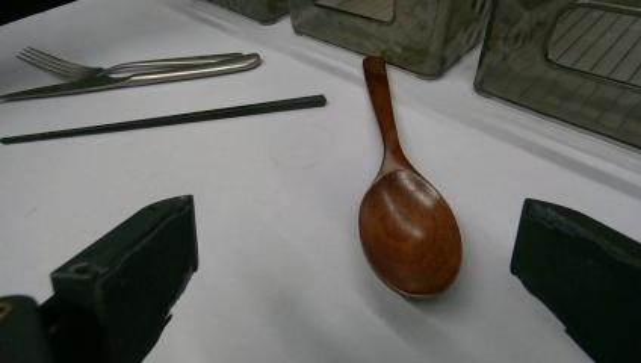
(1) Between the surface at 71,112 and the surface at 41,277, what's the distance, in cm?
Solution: 15.6 centimetres.
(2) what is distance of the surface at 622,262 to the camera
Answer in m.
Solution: 0.060 metres.
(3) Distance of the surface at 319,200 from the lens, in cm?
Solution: 16.7 centimetres.
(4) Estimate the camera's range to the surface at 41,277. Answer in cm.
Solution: 16.2 centimetres.
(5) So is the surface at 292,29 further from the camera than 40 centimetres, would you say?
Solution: No.
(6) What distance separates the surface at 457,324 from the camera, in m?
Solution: 0.120 metres.
